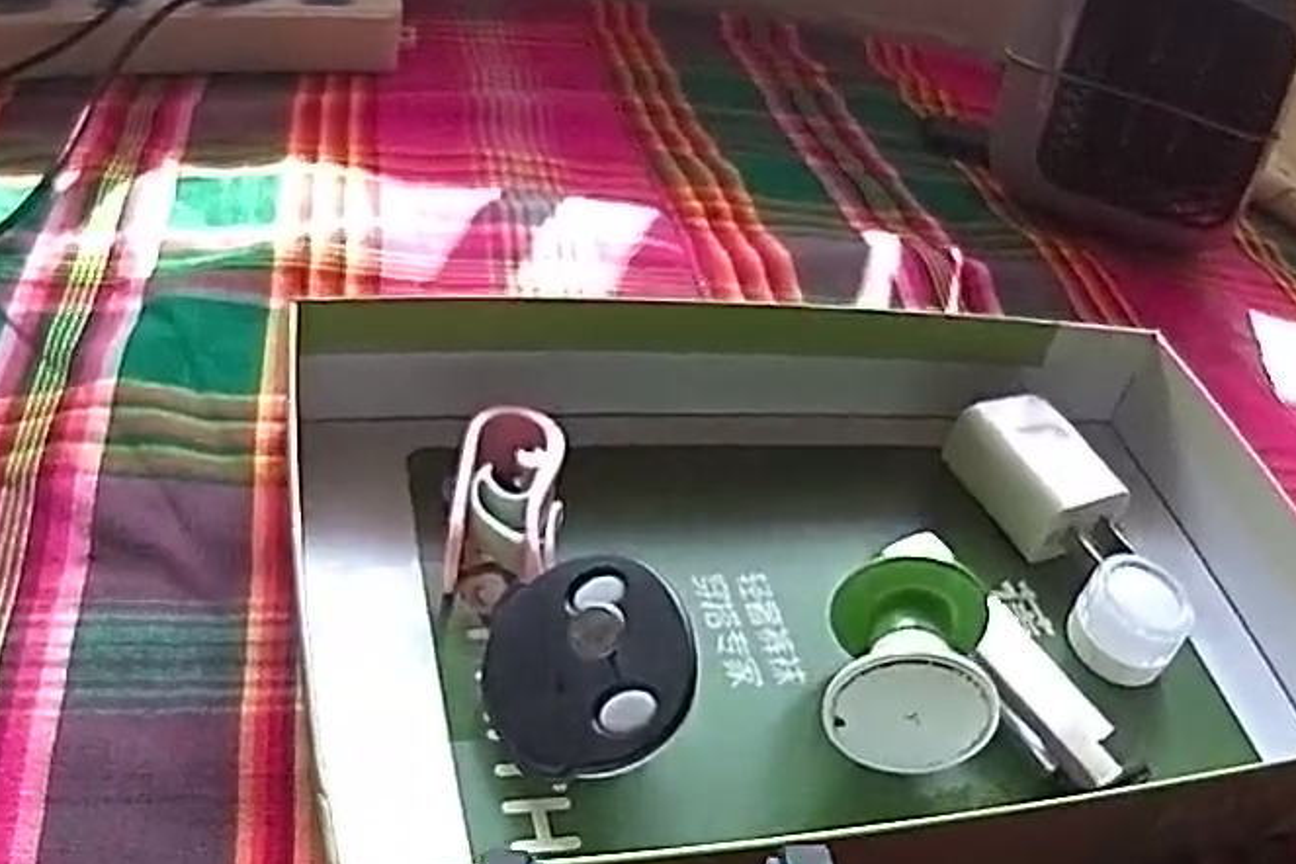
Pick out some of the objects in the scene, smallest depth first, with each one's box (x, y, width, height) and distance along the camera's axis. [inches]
black round remote: [481, 553, 217, 225]; 8.7 in
green white round stand: [821, 555, 182, 221]; 8.8 in
pink clip: [442, 405, 123, 215]; 9.9 in
white plastic cap: [1067, 553, 125, 135]; 10.4 in
white power adapter: [942, 395, 188, 166]; 11.4 in

